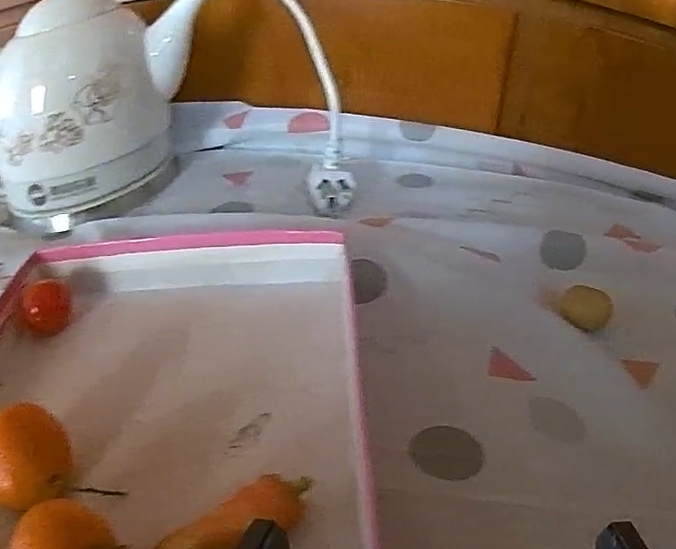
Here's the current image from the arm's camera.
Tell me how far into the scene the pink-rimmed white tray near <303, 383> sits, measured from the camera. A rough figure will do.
Looks like 24 centimeters.

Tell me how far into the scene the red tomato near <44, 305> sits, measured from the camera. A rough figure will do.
Looks like 26 centimeters.

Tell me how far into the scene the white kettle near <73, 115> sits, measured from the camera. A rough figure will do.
Looks like 34 centimeters.

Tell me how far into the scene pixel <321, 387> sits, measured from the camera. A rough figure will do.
Looks like 24 centimeters.

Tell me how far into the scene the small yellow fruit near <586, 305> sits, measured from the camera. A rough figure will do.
Looks like 28 centimeters.

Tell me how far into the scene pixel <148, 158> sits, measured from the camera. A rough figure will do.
Looks like 40 centimeters.

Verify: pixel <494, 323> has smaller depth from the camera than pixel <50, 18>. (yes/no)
yes

